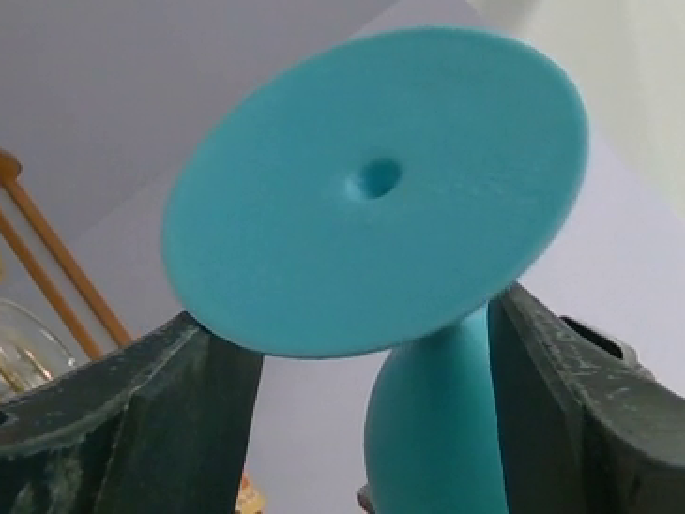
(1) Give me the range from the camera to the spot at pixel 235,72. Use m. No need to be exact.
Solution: ~0.97 m
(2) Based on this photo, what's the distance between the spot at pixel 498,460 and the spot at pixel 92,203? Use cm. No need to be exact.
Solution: ~93 cm
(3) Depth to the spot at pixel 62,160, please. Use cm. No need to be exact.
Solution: ~91 cm
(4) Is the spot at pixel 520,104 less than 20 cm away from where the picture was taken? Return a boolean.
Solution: true
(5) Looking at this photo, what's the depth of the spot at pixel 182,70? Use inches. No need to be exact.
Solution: ~36 in
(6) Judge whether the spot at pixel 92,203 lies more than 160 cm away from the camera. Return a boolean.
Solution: false
